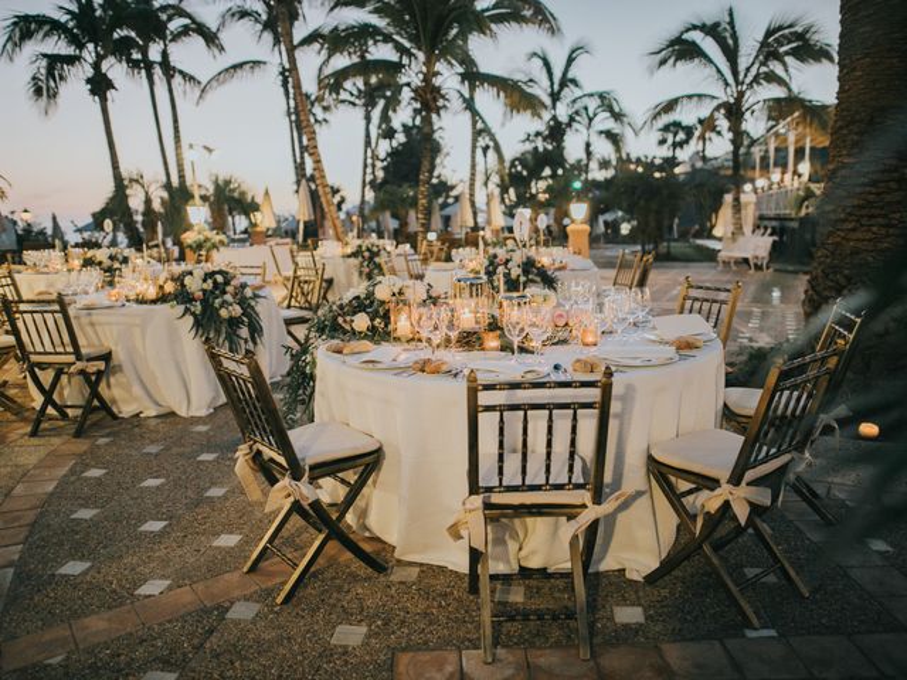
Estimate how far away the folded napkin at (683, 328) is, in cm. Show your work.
Edge pixels: (653, 327), (711, 326)
True size ≈ 34.5 cm
Apparent size = √((711 − 653)² + (327 − 326)²) = 58 px
Focal length ≈ 620 px
Distance = focal length × true size ÷ apparent size = 620 × 34.5 ÷ 58 = 368.8 cm
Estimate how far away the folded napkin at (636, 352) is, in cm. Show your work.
Edge pixels: (595, 351), (677, 354)
True size ≈ 39.3 cm
Apparent size = √((677 − 595)² + (354 − 351)²) = 82 px
Distance = focal length × true size ÷ apparent size = 620 × 39.3 ÷ 82 = 297.1 cm
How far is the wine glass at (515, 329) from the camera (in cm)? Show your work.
Edge pixels: (513, 294), (515, 358)
True size ≈ 32.1 cm
Apparent size = √((515 − 513)² + (358 − 294)²) = 64 px
Distance = focal length × true size ÷ apparent size = 620 × 32.1 ÷ 64 = 311.0 cm
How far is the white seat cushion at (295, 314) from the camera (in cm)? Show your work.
Edge pixels: (281, 314), (313, 314)
True size ≈ 36.5 cm
Apparent size = 313 − 281 = 32 px
Distance = focal length × true size ÷ apparent size = 620 × 36.5 ÷ 32 = 707.2 cm
